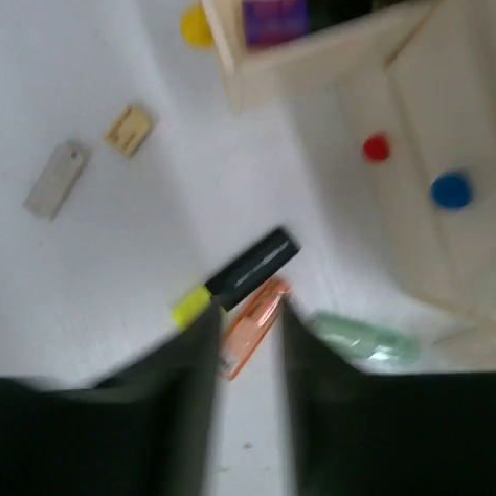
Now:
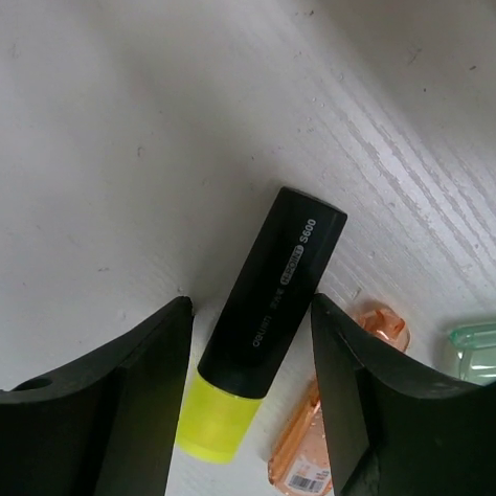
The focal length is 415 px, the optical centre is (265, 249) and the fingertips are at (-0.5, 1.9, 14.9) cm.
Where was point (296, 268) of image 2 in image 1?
[272, 259]
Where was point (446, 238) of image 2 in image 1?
[328, 272]
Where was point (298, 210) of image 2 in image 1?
[281, 236]
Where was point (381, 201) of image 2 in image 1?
[308, 246]
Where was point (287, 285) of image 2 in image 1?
[265, 264]
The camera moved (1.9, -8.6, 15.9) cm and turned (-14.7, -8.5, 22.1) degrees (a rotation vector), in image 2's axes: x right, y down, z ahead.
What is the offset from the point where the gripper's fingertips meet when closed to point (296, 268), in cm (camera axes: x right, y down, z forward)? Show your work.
Same point in image 1: (272, 259)
Lens distortion: small
With the camera's turn undone = (272, 259) rotated by (14.7, 8.5, -22.1) degrees = (316, 137)
Parallax in y = 137 - 268 = -131 px
Pixels from centre = 137 - 249 = -112 px
Depth = (focal length * move down - pixels from centre * move ahead) / parallax = (415 * (-8.6) - (-112) * 15.9) / (-131) = (-3569 - (-1780.8)) / (-131) = -1788.2 / (-131) = 13.7 cm
Right of the camera = (x - centre x) * depth / focal length = (296 - 265) * 13.7 / 415 = 1.0 cm
Down from the camera = (y - centre y) * depth / focal length = (268 - 249) * 13.7 / 415 = 0.6 cm
Offset = (right, down, depth) - fingertips = (1.0, 0.6, 13.7) - (-0.5, 1.9, 14.9) = (1.5, -1.3, -1.2) cm
Would closing now pinch that exact spot? maybe
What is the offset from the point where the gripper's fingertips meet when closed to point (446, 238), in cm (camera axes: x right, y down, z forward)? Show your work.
Same point in image 1: (328, 272)
Lens distortion: small
With the camera's turn undone = (328, 272) rotated by (14.7, 8.5, -22.1) degrees = (377, 126)
Parallax in y = 126 - 238 = -112 px
Pixels from centre = 126 - 249 = -123 px
Depth = (focal length * move down - pixels from centre * move ahead) / parallax = (415 * (-8.6) - (-123) * 15.9) / (-112) = (-3569 - (-1955.7)) / (-112) = -1613.3 / (-112) = 14.4 cm
Right of the camera = (x - centre x) * depth / focal length = (446 - 265) * 14.4 / 415 = 6.3 cm
Down from the camera = (y - centre y) * depth / focal length = (238 - 249) * 14.4 / 415 = -0.4 cm
Offset = (right, down, depth) - fingertips = (6.3, -0.4, 14.4) - (-0.5, 1.9, 14.9) = (6.8, -2.3, -0.5) cm
Would closing now pinch that exact spot? no
